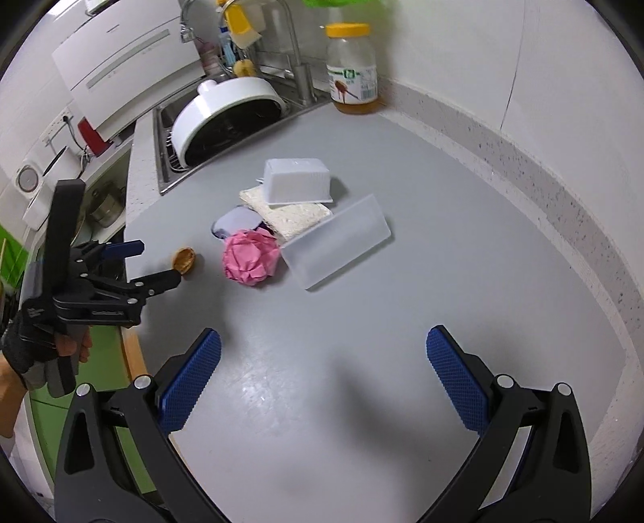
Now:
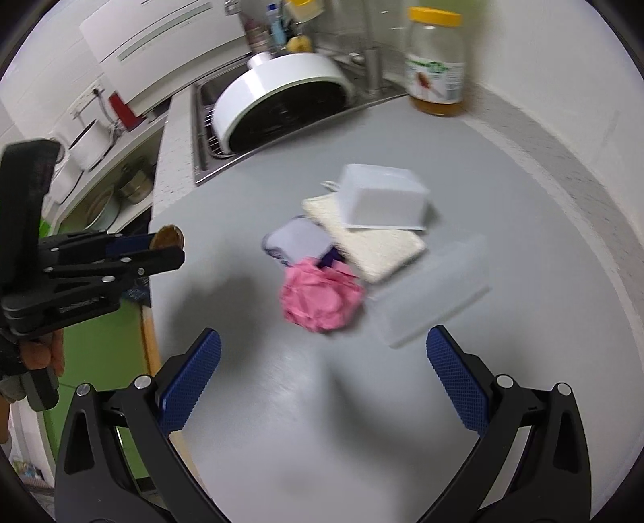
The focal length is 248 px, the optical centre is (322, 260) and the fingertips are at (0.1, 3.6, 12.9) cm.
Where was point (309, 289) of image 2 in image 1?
[238, 247]
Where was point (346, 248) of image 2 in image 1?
[268, 221]
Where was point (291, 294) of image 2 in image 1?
[227, 254]
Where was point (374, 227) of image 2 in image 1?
[290, 203]
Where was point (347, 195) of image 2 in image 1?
[267, 181]
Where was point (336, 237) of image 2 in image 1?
[262, 214]
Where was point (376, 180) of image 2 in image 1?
[289, 167]
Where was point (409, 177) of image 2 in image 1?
[316, 163]
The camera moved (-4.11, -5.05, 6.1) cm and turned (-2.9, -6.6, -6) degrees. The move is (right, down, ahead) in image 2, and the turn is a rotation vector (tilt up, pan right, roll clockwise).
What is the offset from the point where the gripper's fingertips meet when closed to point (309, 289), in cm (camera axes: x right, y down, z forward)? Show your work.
In image 1: (238, 247)
Lens distortion: small
Without the rotation = (238, 247) rotated by (2.9, 6.6, 6) degrees = (271, 228)
Shift in y = 228 − 289 = -61 px
Pixels from centre = 228 − 260 = -32 px
Depth = (focal length × move down − pixels from centre × move ahead) ÷ shift = (248 × (-5.05) − (-32) × 6.1) ÷ (-61) = (-1252.4 − (-195.2)) ÷ (-61) = -1057.2 ÷ (-61) = 17.3 cm
Right of the camera = (x − centre x) × depth ÷ focal length = (309 − 322) × 17.3 ÷ 248 = -0.9 cm
Down from the camera = (y − centre y) × depth ÷ focal length = (289 − 260) × 17.3 ÷ 248 = 2.0 cm
Offset = (right, down, depth) − fingertips = (-0.9, 2.0, 17.3) − (0.1, 3.6, 12.9) = (-1.0, -1.6, 4.4) cm
Would closing now pinch that exact spot? no
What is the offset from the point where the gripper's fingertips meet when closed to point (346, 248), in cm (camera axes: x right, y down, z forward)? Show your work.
In image 1: (268, 221)
Lens distortion: small
Without the rotation = (268, 221) rotated by (2.9, 6.6, 6) degrees = (302, 205)
Shift in x = 302 − 346 = -44 px
Pixels from centre = 302 − 322 = -20 px
Depth = (focal length × move right − pixels from centre × move ahead) ÷ shift = (248 × (-4.11) − (-20) × 6.1) ÷ (-44) = (-1019.28 − (-122)) ÷ (-44) = -897.28 ÷ (-44) = 20.4 cm
Right of the camera = (x − centre x) × depth ÷ focal length = (346 − 322) × 20.4 ÷ 248 = 2.0 cm
Down from the camera = (y − centre y) × depth ÷ focal length = (248 − 260) × 20.4 ÷ 248 = -1.0 cm
Offset = (right, down, depth) − fingertips = (2.0, -1.0, 20.4) − (0.1, 3.6, 12.9) = (1.9, -4.6, 7.5) cm
Would closing now pinch that exact spot? no
